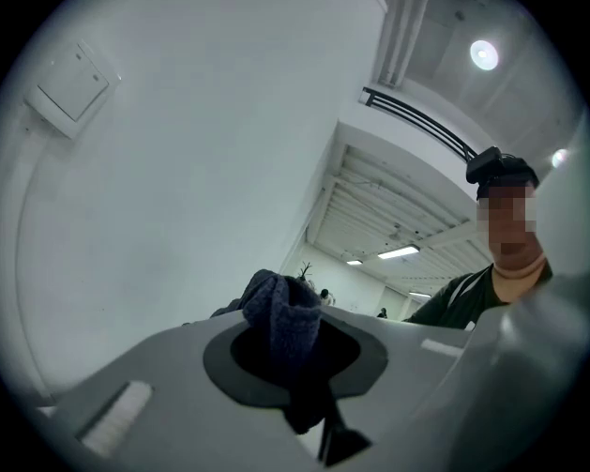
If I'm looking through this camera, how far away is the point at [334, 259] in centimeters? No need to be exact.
Roughly 489 cm from the viewpoint.
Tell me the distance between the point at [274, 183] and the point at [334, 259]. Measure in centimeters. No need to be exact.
Best guess: 468 cm.
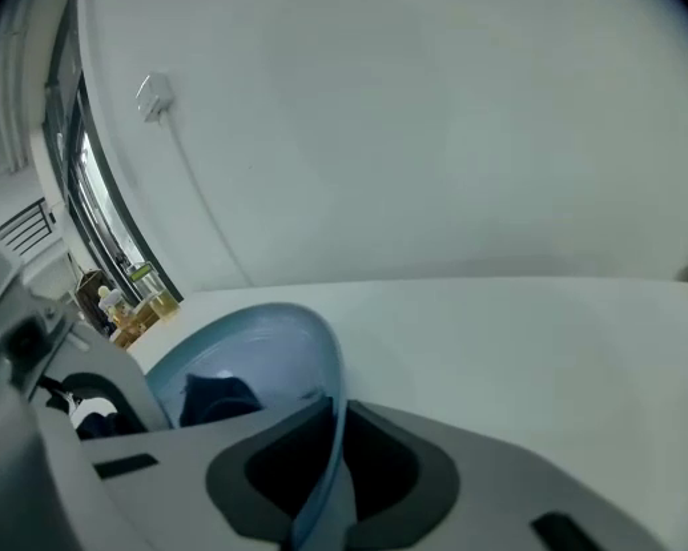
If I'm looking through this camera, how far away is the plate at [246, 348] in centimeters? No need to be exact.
Roughly 17 cm from the viewpoint.
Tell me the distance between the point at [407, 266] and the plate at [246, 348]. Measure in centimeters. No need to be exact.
Best guess: 26 cm.
